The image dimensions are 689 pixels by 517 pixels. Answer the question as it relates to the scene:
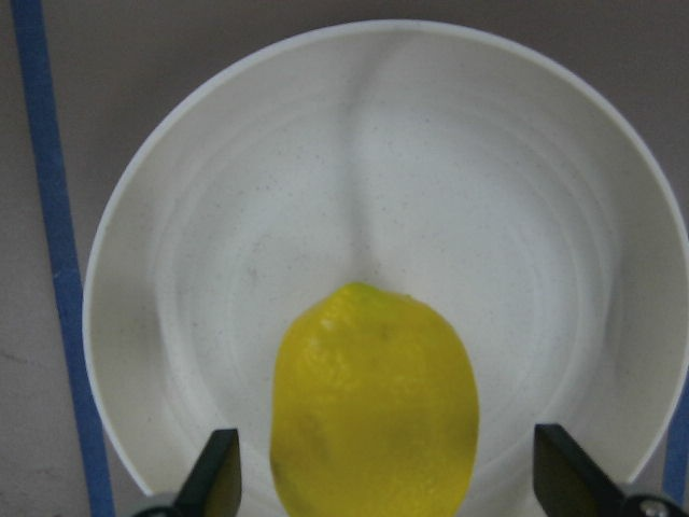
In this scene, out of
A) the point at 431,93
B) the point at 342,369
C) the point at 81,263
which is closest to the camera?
the point at 342,369

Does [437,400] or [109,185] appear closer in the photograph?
[437,400]

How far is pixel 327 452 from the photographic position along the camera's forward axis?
0.452 ft

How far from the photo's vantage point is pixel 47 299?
185 mm

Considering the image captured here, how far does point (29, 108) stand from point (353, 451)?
0.155m

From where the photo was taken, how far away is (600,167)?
0.164 m

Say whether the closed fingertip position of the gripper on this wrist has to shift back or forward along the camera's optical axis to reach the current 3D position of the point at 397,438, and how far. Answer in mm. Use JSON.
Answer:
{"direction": "back", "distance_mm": 24}

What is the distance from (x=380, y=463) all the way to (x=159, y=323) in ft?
0.305

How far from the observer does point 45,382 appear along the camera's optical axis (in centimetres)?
19.3

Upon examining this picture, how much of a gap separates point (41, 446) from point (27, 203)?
0.098m

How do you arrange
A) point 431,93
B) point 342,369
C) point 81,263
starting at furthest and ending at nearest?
point 81,263, point 431,93, point 342,369

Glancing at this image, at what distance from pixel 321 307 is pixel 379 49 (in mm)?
79

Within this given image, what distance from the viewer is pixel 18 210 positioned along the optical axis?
0.582ft

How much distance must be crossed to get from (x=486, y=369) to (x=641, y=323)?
5.6 cm

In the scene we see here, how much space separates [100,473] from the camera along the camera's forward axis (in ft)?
0.663

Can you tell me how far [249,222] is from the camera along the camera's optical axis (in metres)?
0.176

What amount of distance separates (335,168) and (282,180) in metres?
0.019

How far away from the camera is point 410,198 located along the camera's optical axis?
0.576 ft

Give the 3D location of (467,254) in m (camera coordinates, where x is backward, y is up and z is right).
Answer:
(-0.181, 0.002, 0.044)

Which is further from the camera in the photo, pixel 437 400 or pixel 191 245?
pixel 191 245

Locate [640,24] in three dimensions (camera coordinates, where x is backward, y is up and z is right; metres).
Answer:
(-0.167, 0.079, 0.099)

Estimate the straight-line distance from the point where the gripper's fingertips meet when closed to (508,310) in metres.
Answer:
0.067

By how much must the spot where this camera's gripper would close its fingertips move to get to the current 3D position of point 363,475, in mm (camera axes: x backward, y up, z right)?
(23, -1, -7)

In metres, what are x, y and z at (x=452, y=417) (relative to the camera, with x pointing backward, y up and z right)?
(-0.142, -0.045, 0.030)

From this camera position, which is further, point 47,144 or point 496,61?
point 47,144

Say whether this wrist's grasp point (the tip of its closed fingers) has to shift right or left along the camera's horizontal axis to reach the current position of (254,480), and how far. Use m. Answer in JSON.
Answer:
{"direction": "left", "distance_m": 0.047}

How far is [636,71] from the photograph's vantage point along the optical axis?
0.559 ft
